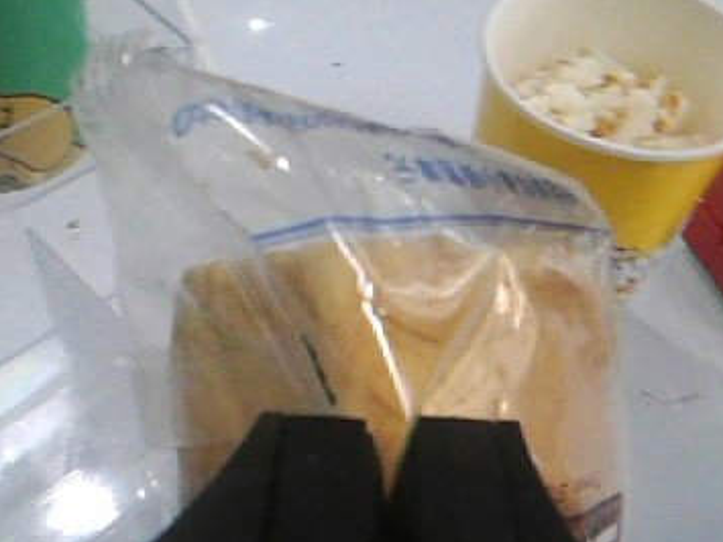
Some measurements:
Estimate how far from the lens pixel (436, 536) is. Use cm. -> Around 8.9 cm.
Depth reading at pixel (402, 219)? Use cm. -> Depth: 16.1 cm.
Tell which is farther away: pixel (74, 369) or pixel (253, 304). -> Looks like pixel (74, 369).
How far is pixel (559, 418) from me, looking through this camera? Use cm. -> About 15.4 cm from the camera.
